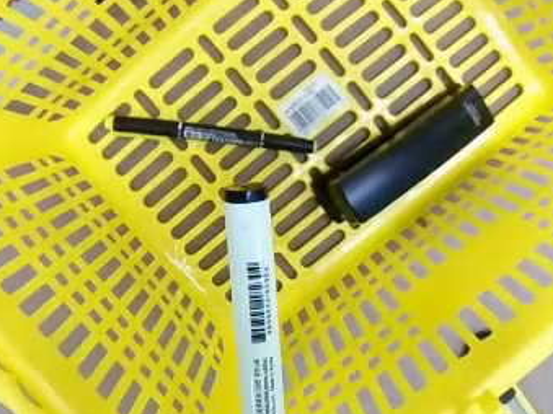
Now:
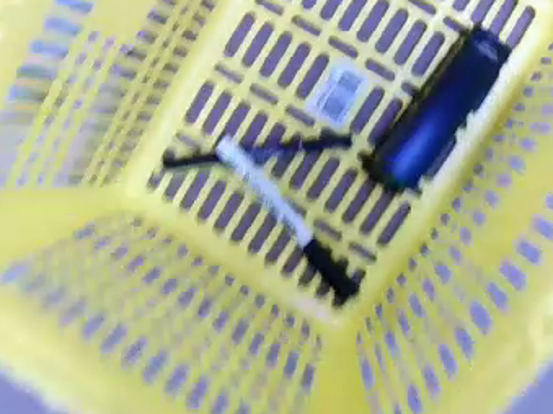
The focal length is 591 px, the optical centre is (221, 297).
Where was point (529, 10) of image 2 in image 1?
[518, 87]
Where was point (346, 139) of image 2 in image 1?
[306, 152]
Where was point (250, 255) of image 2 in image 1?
[173, 236]
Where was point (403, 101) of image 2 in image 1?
[371, 133]
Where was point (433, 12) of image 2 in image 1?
[429, 58]
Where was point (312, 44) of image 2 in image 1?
[303, 49]
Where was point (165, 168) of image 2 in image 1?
[114, 125]
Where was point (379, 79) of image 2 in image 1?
[355, 104]
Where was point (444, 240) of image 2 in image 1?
[374, 281]
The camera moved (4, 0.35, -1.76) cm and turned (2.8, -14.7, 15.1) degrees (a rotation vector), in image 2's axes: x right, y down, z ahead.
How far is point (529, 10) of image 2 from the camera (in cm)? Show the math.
In image 1: (518, 87)
Lens distortion: too large to triangulate
Depth by eye ≈ 31.5 cm
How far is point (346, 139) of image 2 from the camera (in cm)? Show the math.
In image 1: (306, 152)
Lens distortion: too large to triangulate
Depth by eye ≈ 36.1 cm
